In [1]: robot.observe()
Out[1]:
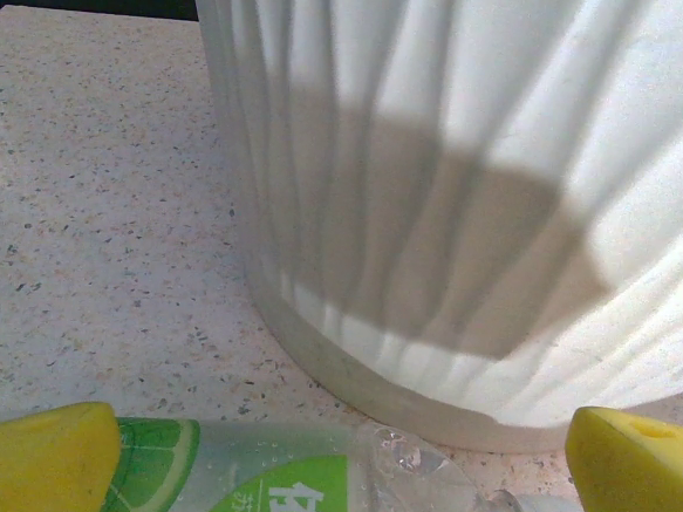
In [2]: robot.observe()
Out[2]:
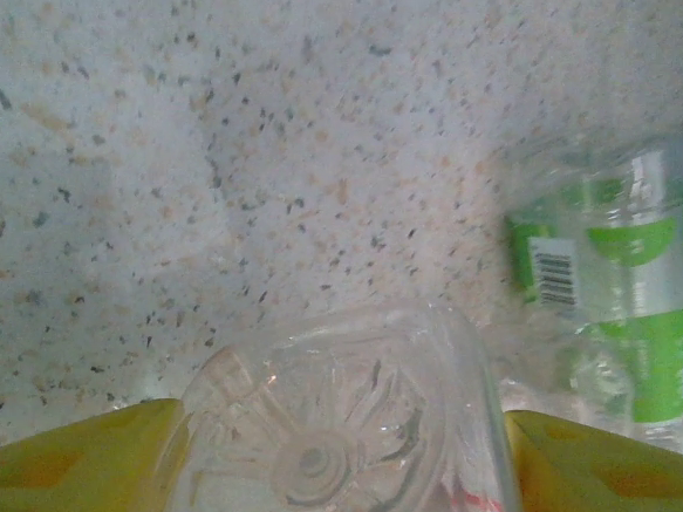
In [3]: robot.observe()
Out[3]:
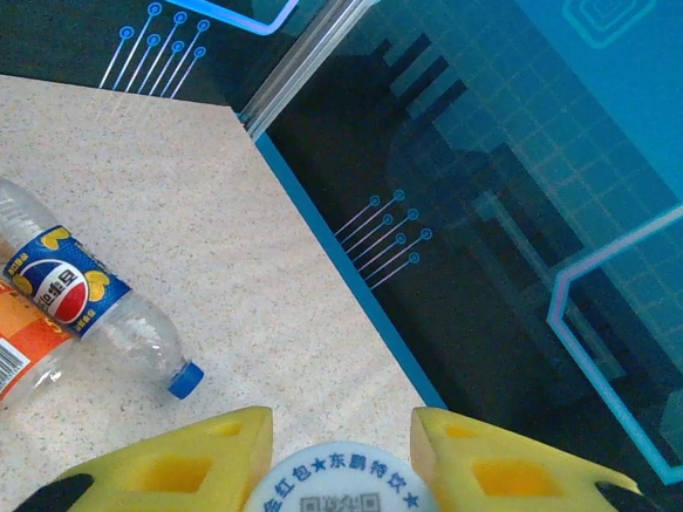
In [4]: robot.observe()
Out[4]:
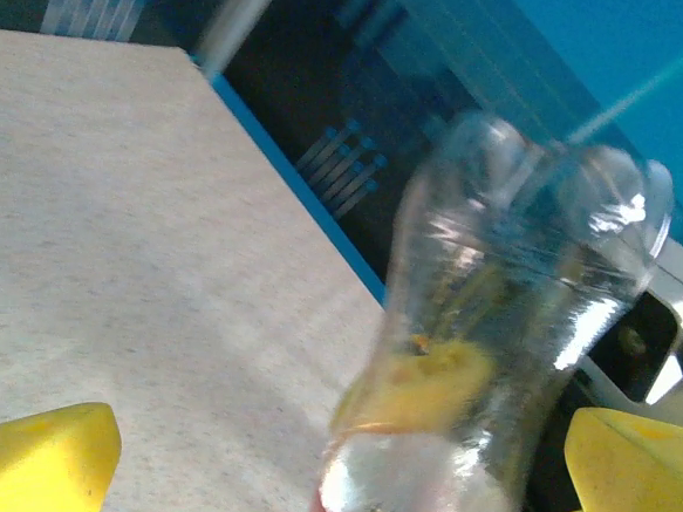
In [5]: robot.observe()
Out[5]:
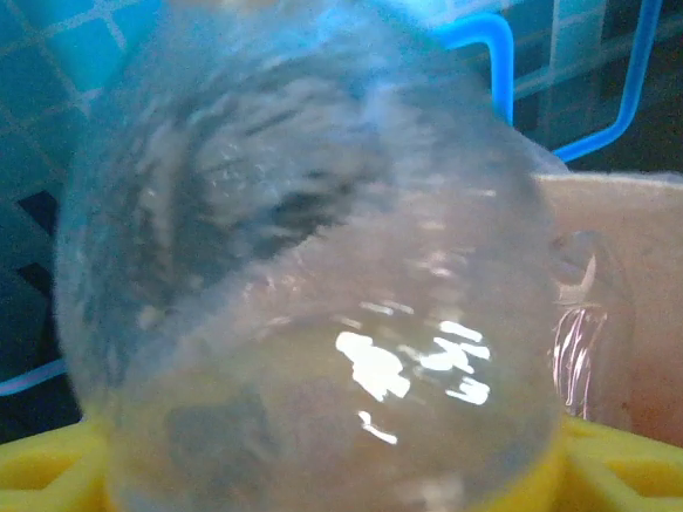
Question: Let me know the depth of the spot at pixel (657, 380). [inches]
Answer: about 8.4 inches

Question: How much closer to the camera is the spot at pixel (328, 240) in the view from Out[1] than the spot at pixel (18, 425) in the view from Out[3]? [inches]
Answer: 8.1 inches

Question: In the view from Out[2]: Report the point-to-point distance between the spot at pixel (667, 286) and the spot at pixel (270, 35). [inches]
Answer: about 5.5 inches

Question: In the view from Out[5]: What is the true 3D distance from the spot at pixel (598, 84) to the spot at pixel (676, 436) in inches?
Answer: about 10.4 inches

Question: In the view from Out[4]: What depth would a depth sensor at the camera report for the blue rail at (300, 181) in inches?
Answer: about 32.0 inches

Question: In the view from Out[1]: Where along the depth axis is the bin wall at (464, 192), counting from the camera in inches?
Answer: about 3.2 inches

